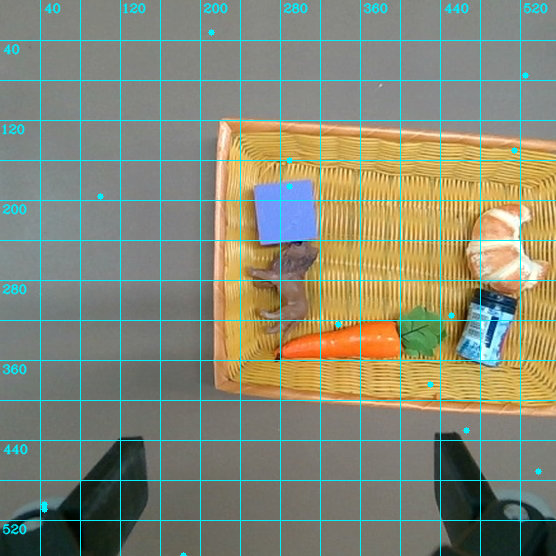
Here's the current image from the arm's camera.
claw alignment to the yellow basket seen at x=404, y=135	9.4 cm to the right and 14.9 cm up
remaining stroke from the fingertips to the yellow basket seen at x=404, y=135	34.5 cm
